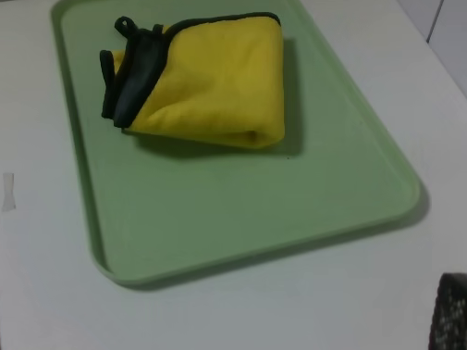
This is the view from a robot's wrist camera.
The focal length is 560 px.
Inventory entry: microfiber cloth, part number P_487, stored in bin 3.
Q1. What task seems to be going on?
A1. Folding or handling a cloth

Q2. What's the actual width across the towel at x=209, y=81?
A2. It's about 0.161 m across.

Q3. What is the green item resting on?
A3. A white surface

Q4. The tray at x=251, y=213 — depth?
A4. 0.459 m.

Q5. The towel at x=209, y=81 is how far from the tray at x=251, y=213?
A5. About 0.127 m apart.

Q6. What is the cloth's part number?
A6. P_487

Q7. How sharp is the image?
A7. Slightly soft and grainy

